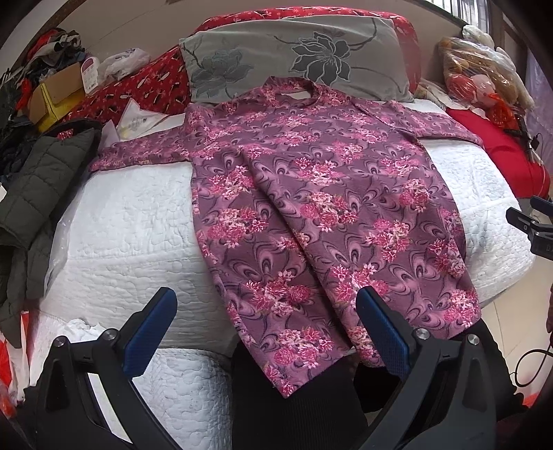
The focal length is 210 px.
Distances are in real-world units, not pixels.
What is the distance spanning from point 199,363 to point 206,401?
54 mm

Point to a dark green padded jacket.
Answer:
(38,194)

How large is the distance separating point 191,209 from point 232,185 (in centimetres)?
6.6

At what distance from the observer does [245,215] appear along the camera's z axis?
0.260 metres

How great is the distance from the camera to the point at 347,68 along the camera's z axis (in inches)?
15.88

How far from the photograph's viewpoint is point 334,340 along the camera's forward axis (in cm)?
19.7

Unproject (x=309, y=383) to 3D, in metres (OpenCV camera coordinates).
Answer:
(0.038, 0.143, 0.155)

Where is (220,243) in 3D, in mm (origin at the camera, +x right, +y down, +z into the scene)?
(-57, 18, 247)

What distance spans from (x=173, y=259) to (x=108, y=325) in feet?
0.535

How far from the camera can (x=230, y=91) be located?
16.82 inches

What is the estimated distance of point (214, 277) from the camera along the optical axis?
0.219m

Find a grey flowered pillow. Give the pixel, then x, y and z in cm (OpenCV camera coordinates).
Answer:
(297, 59), at (7.1, -41.2, 39.6)

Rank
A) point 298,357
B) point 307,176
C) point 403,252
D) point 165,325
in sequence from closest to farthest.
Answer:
point 165,325, point 298,357, point 403,252, point 307,176

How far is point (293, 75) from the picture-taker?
1.374 feet

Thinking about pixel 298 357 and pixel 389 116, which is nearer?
pixel 298 357

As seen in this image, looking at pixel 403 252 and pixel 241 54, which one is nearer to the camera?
pixel 403 252

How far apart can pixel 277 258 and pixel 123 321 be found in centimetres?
23.8

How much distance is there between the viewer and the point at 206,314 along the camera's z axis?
0.243 m

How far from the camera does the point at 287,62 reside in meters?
0.400

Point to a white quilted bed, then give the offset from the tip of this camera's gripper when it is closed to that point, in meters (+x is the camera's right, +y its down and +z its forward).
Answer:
[131,222], offset (-0.214, -0.044, 0.153)
